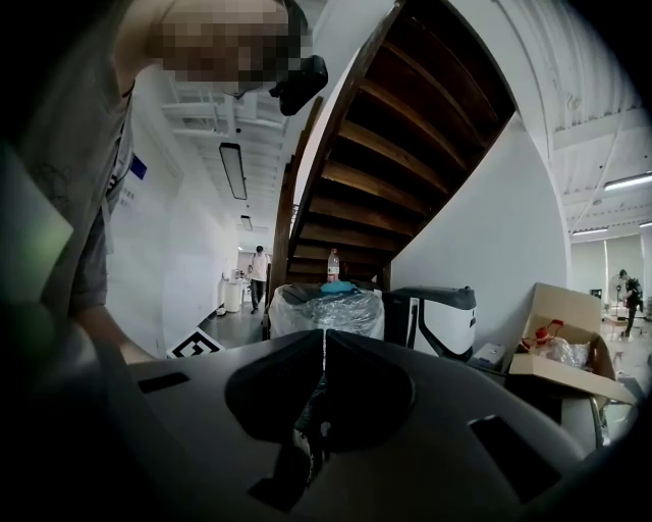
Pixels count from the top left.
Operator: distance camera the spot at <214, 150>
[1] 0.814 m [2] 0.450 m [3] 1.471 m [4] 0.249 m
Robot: [3] 1.471 m
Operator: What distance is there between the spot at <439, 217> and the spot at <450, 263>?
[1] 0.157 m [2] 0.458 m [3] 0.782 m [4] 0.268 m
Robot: [2] 0.458 m
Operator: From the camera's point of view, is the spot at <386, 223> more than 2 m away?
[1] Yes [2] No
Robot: [2] No
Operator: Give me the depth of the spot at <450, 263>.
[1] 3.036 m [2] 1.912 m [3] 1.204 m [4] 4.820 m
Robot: [3] 1.204 m
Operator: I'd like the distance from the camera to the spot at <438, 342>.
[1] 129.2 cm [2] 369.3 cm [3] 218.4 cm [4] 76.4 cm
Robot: [4] 76.4 cm
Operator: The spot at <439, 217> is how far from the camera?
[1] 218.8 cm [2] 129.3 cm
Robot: [2] 129.3 cm
